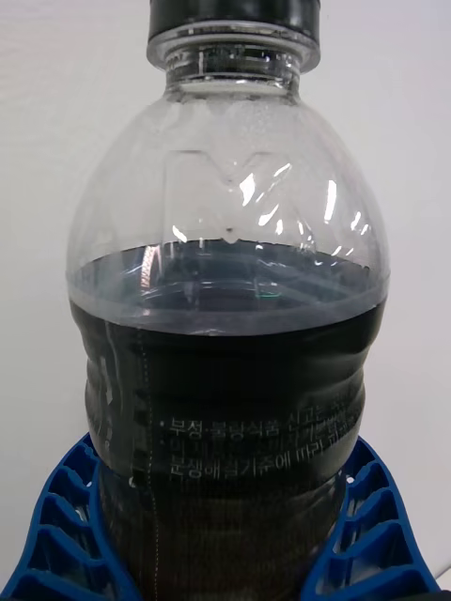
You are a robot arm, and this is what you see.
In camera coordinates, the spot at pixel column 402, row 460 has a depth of 30.8 cm.
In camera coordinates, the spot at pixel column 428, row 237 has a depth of 27.7 cm.
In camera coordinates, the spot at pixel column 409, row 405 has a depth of 29.7 cm.
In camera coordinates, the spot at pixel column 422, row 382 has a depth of 29.7 cm.
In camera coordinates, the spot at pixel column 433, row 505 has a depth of 33.8 cm.
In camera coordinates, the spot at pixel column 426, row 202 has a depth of 27.4 cm.
